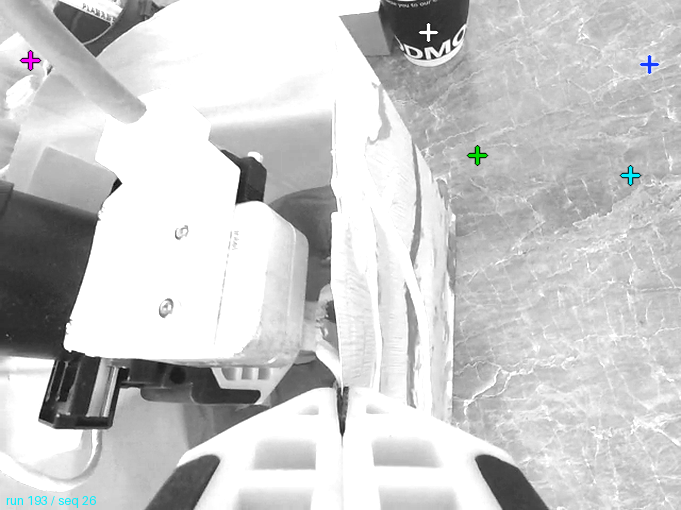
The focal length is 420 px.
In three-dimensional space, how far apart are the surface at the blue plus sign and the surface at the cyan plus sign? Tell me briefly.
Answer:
Around 10.2 cm.
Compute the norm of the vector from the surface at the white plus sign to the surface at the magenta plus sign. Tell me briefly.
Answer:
Just about 45.2 cm.
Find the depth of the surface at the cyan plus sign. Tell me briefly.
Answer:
Roughly 32.8 cm from the viewpoint.
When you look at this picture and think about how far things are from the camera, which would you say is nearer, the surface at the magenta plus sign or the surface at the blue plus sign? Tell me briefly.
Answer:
Looks like the surface at the blue plus sign.
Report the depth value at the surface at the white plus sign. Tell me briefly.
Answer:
It's 35.5 cm away.
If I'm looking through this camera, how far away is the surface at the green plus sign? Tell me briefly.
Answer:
37.0 cm from the camera.
